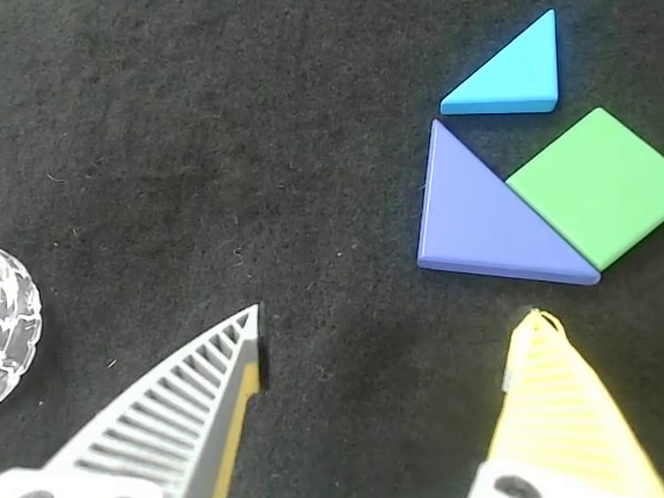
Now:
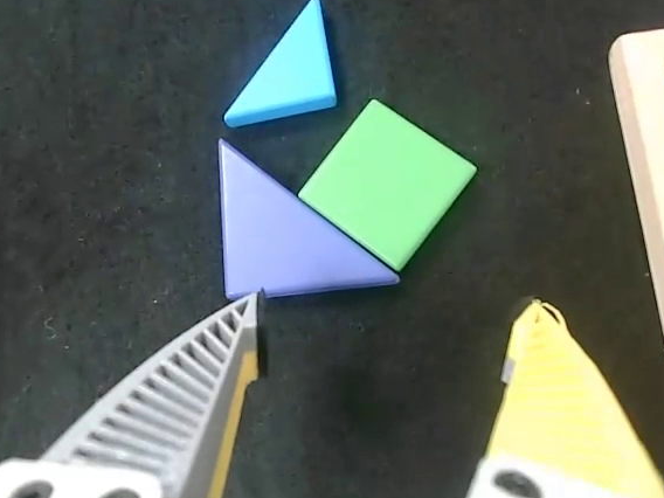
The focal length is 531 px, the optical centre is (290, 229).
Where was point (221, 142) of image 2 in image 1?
[435, 122]
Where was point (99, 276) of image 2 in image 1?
[291, 221]
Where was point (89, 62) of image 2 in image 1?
[316, 40]
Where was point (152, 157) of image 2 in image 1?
[359, 128]
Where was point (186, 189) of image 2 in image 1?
[386, 162]
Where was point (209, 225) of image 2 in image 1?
[404, 196]
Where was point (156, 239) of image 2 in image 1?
[349, 199]
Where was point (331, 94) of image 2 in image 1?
[554, 97]
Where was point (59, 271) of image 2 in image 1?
[254, 210]
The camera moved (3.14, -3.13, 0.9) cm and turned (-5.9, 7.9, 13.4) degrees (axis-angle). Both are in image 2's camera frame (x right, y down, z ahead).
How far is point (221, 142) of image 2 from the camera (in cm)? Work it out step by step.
In image 1: (435, 122)
Lens distortion: small
Without the rotation = (435, 122) rotated by (5.9, -7.9, -13.4) degrees = (327, 45)
Shift in x = 327 - 221 = 106 px
Pixels from centre = 327 - 290 = 37 px
Depth = (focal length × move right - pixels from centre × move ahead) / shift = (531 × 3.14 - 37 × 0.9) / 106 = (1667.34 - 33.3) / 106 = 1634.04 / 106 = 15.4 cm
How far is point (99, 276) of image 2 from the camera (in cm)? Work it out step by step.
In image 1: (291, 221)
Lens distortion: small
Without the rotation = (291, 221) rotated by (5.9, -7.9, -13.4) degrees = (209, 175)
Shift in x = 209 - 99 = 110 px
Pixels from centre = 209 - 290 = -81 px
Depth = (focal length × move right - pixels from centre × move ahead) / shift = (531 × 3.14 - (-81) × 0.9) / 110 = (1667.34 - (-72.9)) / 110 = 1740.24 / 110 = 15.8 cm
